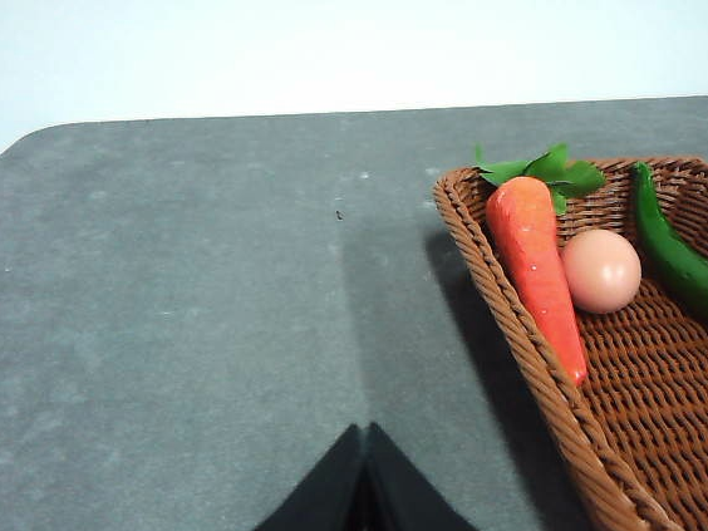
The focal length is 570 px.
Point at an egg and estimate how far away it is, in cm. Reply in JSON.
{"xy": [603, 269], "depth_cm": 31.6}
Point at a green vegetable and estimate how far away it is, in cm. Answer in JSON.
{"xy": [694, 269], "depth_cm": 33.2}
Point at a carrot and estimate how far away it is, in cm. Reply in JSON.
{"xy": [537, 269], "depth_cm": 31.3}
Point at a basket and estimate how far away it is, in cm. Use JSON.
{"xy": [544, 378], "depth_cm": 21.6}
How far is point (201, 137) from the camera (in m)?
0.65
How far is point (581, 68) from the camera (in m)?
0.73
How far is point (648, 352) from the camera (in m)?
0.31
